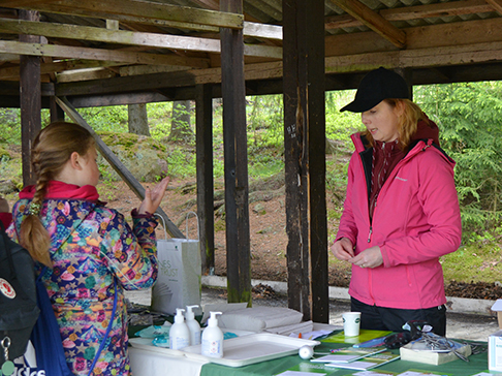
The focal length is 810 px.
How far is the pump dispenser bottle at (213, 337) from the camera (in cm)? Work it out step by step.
Opposite edges: (213, 311), (211, 357)
True size ≈ 17.5 cm
Size in pixels = sqrt((213 - 211)^2 + (357 - 311)^2) = 46 px
Distance = focal length * true size / size in pixels = 810 * 17.5 / 46 = 308.2 cm
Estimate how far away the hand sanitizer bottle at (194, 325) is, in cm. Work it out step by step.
Opposite edges: (191, 305), (195, 345)
True size ≈ 16.2 cm
Size in pixels = sqrt((195 - 191)^2 + (345 - 305)^2) = 40 px
Distance = focal length * true size / size in pixels = 810 * 16.2 / 40 = 328.1 cm
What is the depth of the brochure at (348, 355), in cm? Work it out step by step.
Opposite edges: (315, 358), (380, 352)
True size ≈ 25.3 cm
Size in pixels = sqrt((380 - 315)^2 + (358 - 352)^2) = 65 px
Distance = focal length * true size / size in pixels = 810 * 25.3 / 65 = 315.3 cm
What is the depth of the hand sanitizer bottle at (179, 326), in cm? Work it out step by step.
Opposite edges: (180, 308), (179, 349)
True size ≈ 16.4 cm
Size in pixels = sqrt((180 - 179)^2 + (349 - 308)^2) = 41 px
Distance = focal length * true size / size in pixels = 810 * 16.4 / 41 = 324.0 cm
